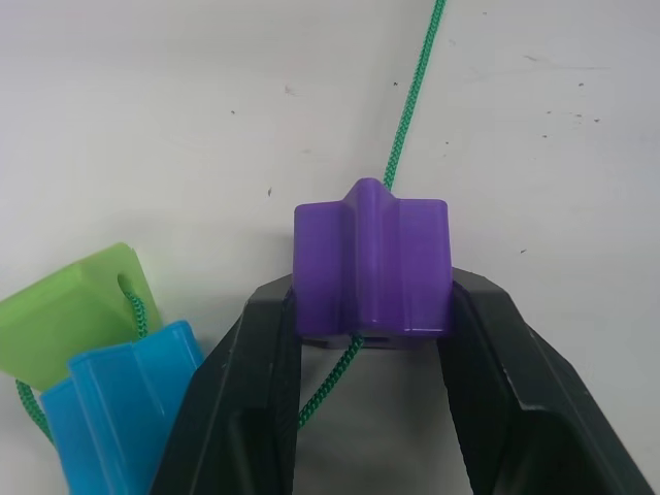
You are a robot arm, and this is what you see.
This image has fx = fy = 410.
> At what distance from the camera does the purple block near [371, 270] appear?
3.0 inches
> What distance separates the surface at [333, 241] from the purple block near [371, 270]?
0.6 inches
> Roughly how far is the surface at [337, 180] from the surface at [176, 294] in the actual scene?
2.1 inches
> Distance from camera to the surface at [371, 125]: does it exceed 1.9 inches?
yes
